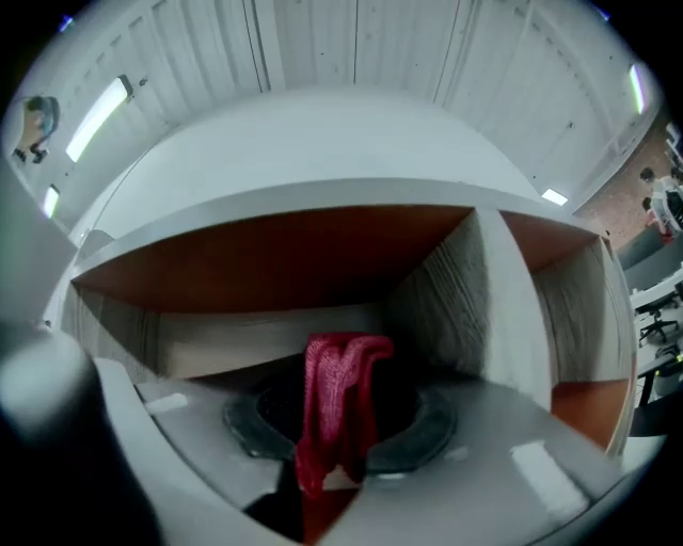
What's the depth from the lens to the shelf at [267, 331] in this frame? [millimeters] 151mm
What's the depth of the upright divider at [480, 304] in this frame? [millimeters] 45mm
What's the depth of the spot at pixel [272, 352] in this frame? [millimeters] 144mm
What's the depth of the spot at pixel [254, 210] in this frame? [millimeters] 39mm
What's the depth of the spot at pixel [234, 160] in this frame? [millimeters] 284mm
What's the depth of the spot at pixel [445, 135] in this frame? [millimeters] 370mm
